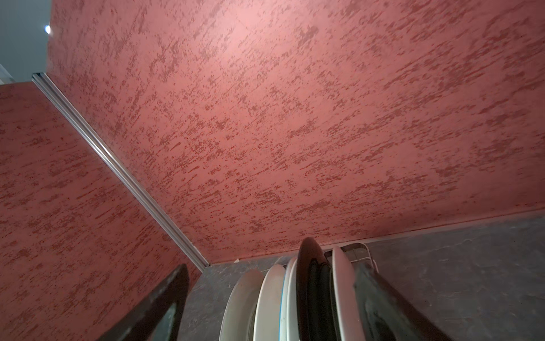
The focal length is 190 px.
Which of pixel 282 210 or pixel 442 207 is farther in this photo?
pixel 282 210

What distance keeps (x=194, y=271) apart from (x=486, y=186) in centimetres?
102.2

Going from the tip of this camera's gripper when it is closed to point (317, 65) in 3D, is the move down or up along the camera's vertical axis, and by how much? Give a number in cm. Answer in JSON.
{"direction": "up", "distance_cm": 23.0}

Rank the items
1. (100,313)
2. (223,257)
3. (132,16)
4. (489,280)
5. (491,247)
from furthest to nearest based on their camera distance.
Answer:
1. (223,257)
2. (100,313)
3. (132,16)
4. (491,247)
5. (489,280)

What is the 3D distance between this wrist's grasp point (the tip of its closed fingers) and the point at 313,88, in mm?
365

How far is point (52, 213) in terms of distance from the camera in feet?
2.02

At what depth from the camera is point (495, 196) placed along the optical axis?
368 mm

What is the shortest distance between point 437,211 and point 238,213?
21.20 inches

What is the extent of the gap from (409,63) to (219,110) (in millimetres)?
399

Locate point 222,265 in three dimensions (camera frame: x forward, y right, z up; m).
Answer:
(0.810, -0.196, -0.393)

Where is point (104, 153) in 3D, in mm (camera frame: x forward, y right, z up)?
(760, -654, 46)

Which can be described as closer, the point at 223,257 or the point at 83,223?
the point at 83,223

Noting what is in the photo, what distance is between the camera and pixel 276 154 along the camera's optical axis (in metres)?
0.49

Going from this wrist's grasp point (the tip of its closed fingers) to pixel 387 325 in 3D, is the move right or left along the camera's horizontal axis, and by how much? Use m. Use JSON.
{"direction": "right", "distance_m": 0.042}

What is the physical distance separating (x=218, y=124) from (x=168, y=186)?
0.39 metres

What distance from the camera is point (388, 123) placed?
1.219ft

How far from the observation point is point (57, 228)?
2.012 feet

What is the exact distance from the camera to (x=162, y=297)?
0.246ft

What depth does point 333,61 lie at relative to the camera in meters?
0.35

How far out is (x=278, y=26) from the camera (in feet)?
1.18

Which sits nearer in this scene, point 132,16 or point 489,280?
point 489,280

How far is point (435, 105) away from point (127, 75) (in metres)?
0.74

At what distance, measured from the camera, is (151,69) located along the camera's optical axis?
1.649 feet

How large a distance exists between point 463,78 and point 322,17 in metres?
0.25

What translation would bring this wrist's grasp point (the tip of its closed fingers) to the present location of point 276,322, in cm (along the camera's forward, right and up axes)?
(17.0, 1.0, -15.2)

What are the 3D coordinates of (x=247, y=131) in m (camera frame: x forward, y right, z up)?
(0.490, -0.057, 0.081)

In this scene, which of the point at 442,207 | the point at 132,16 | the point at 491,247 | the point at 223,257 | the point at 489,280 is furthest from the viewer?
the point at 223,257
